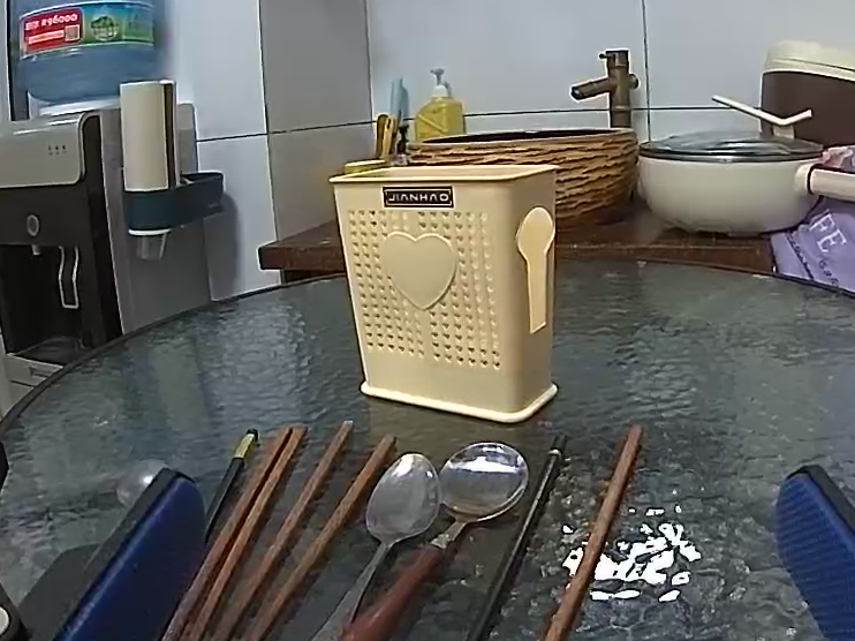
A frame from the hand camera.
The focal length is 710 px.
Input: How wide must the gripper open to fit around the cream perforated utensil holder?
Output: Somewhere near 13.8 centimeters.
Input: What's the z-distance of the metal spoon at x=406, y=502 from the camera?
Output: 32.6 centimeters or so.
